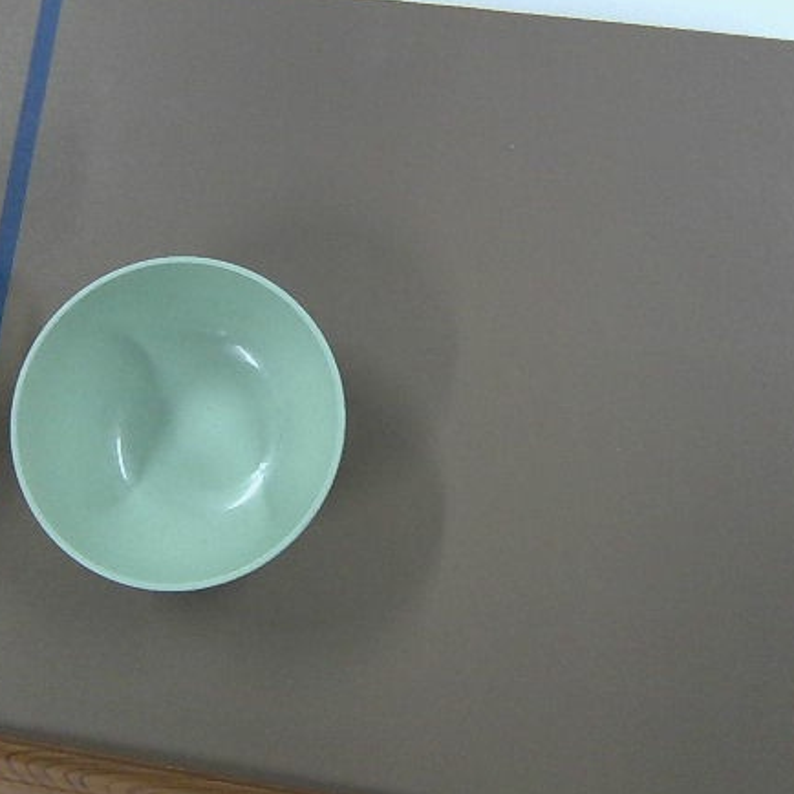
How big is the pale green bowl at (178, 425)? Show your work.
True span ≈ 13.3 cm
Opposite edges: (103, 573), (252, 273)
Span in the image = √((252 − 103)² + (573 − 273)²) = 335 px
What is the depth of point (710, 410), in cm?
39.3
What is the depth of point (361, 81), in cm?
41.8
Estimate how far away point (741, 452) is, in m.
0.39
